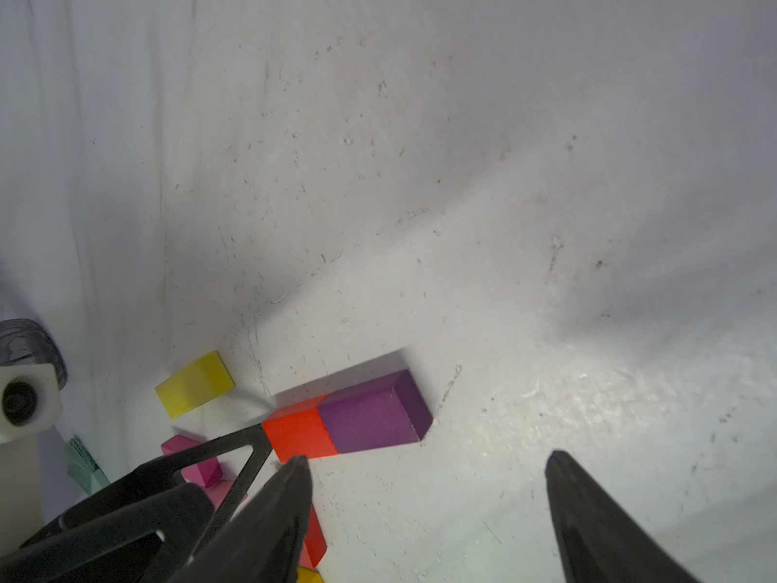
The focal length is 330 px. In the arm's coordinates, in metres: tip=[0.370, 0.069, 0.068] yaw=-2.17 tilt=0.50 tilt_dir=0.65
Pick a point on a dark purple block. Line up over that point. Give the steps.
Dark purple block: at (375, 414)
Going straight down, the gripper lands at: (486, 375)
Gap right in the picture ≈ -0.050 m
Gap up in the picture ≈ -0.027 m
Picture right, in the arm's axes = (cos(yaw), sin(yaw)) = (cos(-2.17), sin(-2.17)) = (-0.564, -0.826)
Picture up, in the arm's axes = (-sin(yaw), cos(yaw)) = (0.826, -0.564)
Move = gap right * picture right + gap up * picture up = -0.050 * (-0.564, -0.826) + (-0.027) * (0.826, -0.564) = (0.006, 0.057) m
Target = tip + move = (0.370, 0.069) + (0.006, 0.057) = (0.376, 0.126) m
Distance to move = sqrt(0.006^2 + 0.057^2) = 0.057 m
Lined up to begin with (within 0.02 m)? 0.057 >= 0.02, so no
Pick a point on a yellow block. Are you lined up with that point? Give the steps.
Yellow block: at (203, 381)
Going straight down, the gripper lands at: (486, 375)
Gap right in the picture ≈ -0.197 m
Gap up in the picture ≈ -0.054 m
Picture right, in the arm's axes = (cos(yaw), sin(yaw)) = (cos(-2.17), sin(-2.17)) = (-0.564, -0.826)
Picture up, in the arm's axes = (-sin(yaw), cos(yaw)) = (0.826, -0.564)
Move = gap right * picture right + gap up * picture up = -0.197 * (-0.564, -0.826) + (-0.054) * (0.826, -0.564) = (0.067, 0.193) m
Target = tip + move = (0.370, 0.069) + (0.067, 0.193) = (0.437, 0.262) m
Distance to move = sqrt(0.067^2 + 0.193^2) = 0.204 m
Lined up (within 0.02 m)? 0.204 >= 0.02, so no
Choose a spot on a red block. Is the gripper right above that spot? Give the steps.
Red block: at (294, 428)
Going straight down, the gripper lands at: (486, 375)
Gap right in the picture ≈ -0.109 m
Gap up in the picture ≈ -0.057 m
Picture right, in the arm's axes = (cos(yaw), sin(yaw)) = (cos(-2.17), sin(-2.17)) = (-0.564, -0.826)
Picture up, in the arm's axes = (-sin(yaw), cos(yaw)) = (0.826, -0.564)
Move = gap right * picture right + gap up * picture up = -0.109 * (-0.564, -0.826) + (-0.057) * (0.826, -0.564) = (0.014, 0.122) m
Target = tip + move = (0.370, 0.069) + (0.014, 0.122) = (0.384, 0.191) m
Distance to move = sqrt(0.014^2 + 0.122^2) = 0.123 m
Lined up (within 0.02 m)? 0.123 >= 0.02, so no
